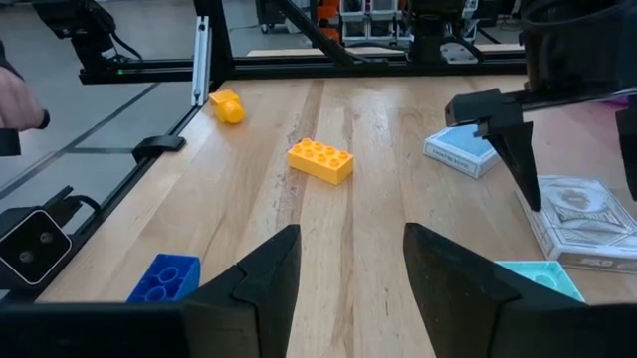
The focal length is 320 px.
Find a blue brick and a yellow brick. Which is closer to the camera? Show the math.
Blue brick: pixel (169, 281), depth: about 21.3 cm
Yellow brick: pixel (325, 162), depth: about 32.4 cm
Compare the depths: 21.3 < 32.4
Answer: blue brick
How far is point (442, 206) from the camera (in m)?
0.292
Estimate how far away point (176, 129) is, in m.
0.436
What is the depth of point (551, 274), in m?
0.217
